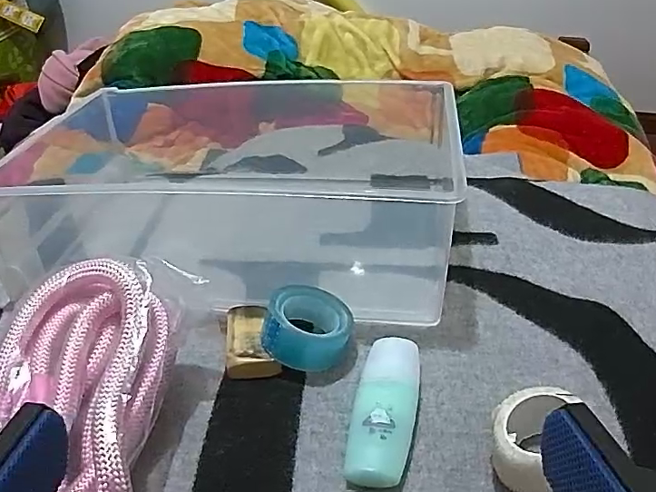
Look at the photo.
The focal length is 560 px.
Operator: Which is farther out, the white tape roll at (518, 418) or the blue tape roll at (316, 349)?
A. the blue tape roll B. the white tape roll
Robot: A
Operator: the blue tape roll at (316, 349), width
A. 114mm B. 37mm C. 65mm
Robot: B
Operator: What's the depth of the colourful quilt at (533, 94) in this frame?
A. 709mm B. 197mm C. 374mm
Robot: A
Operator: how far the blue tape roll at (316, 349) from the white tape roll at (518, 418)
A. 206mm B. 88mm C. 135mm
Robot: B
